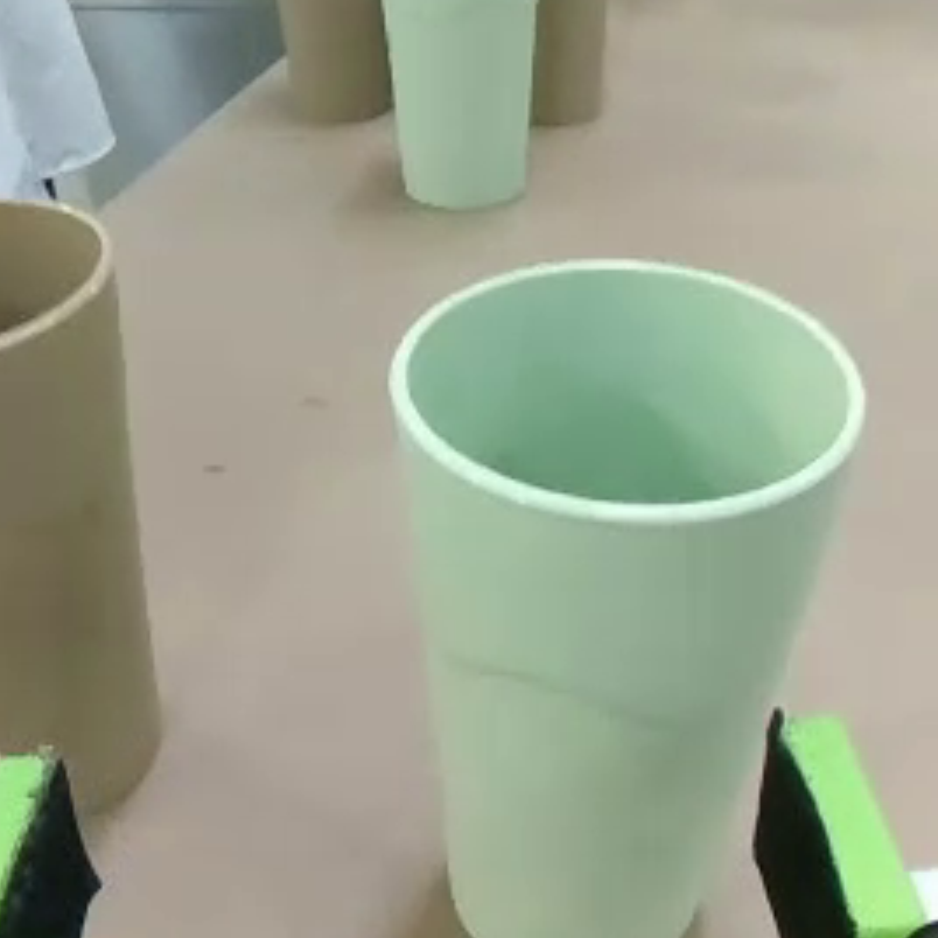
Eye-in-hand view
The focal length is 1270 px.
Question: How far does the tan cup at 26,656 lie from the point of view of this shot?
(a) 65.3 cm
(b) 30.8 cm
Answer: b

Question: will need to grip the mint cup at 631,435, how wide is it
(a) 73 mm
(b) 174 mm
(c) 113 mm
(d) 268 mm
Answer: a

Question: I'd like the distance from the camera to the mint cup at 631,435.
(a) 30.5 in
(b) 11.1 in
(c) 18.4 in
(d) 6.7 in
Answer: b

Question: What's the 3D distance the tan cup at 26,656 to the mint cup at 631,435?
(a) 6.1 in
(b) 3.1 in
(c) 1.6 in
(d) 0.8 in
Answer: a

